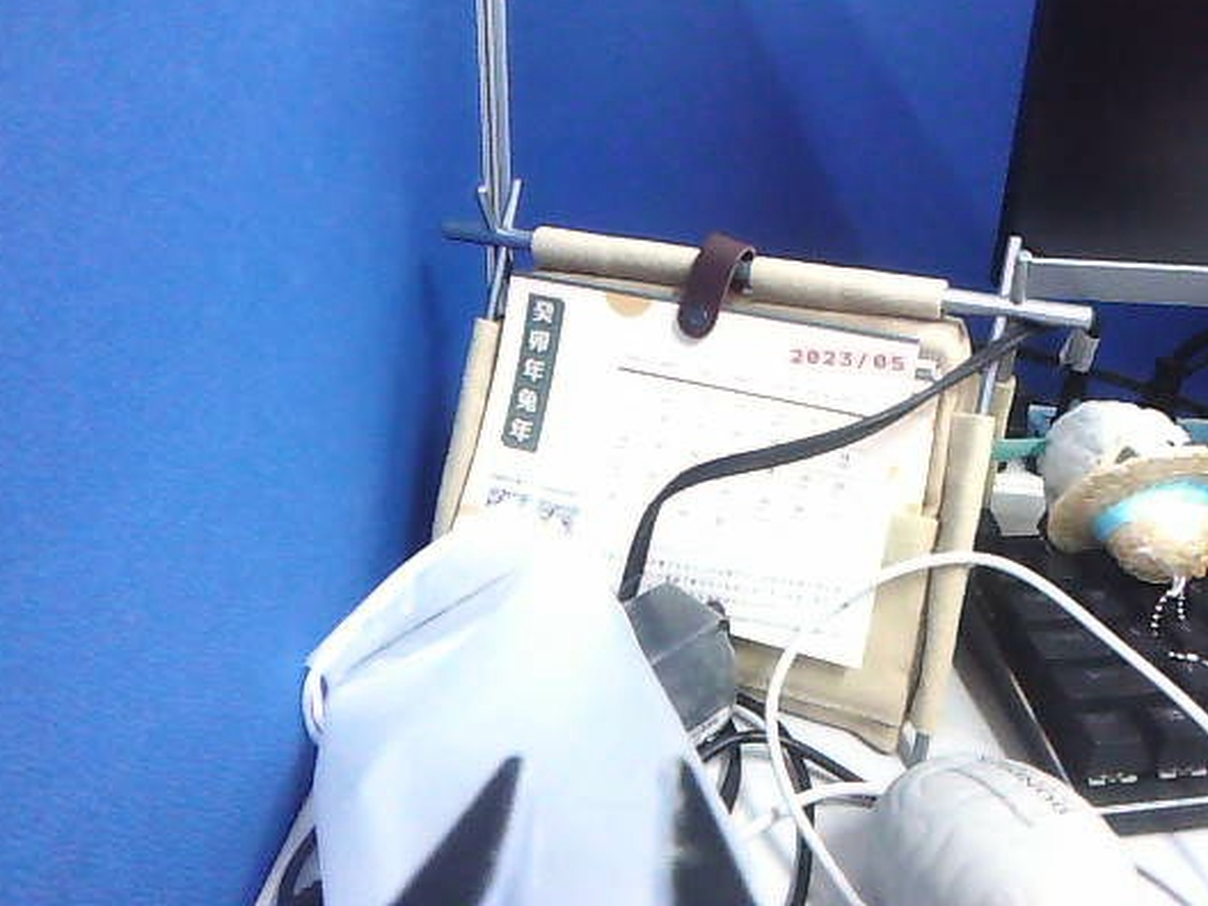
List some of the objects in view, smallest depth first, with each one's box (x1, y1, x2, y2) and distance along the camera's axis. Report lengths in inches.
gray computer mouse: [867, 755, 1149, 906]; 10.6 in
white plastic bag: [304, 512, 750, 906]; 11.3 in
black cable: [618, 325, 1043, 602]; 12.9 in
white cable: [737, 780, 890, 842]; 13.0 in
black cable: [707, 721, 744, 812]; 13.5 in
black cable: [698, 730, 863, 782]; 13.8 in
desk calendar: [460, 277, 938, 666]; 15.5 in

